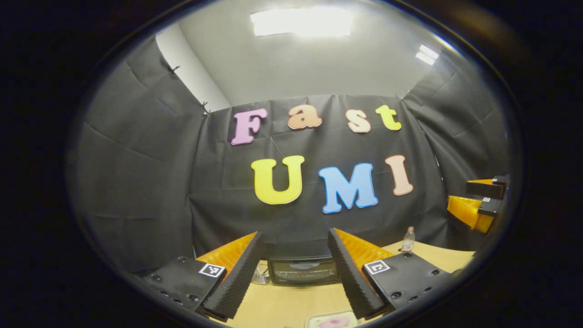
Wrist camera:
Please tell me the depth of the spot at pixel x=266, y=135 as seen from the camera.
43.2 inches

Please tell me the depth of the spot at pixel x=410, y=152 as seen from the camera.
34.5 inches

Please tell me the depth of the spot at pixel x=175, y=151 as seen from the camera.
32.3 inches

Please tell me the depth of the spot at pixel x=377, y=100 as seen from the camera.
44.6 inches

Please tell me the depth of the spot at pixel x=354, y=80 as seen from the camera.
82.4 inches

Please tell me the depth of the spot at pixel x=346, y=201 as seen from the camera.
32.4 inches

